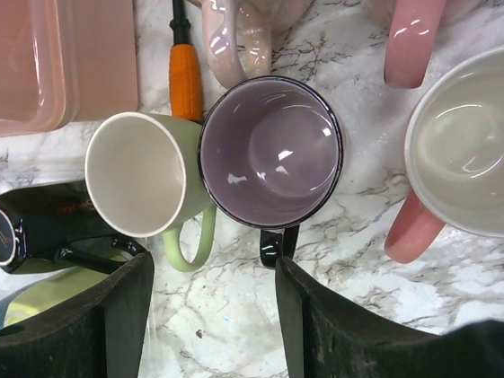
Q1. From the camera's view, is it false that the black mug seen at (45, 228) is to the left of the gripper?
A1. no

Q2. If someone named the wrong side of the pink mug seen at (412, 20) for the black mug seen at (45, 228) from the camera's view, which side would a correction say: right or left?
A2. left

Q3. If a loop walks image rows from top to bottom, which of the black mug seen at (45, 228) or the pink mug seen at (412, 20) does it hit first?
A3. the pink mug

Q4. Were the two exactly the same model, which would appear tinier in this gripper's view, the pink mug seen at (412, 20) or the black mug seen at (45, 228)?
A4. the black mug

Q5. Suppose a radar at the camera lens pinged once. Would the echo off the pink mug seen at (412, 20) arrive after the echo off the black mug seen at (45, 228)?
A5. no

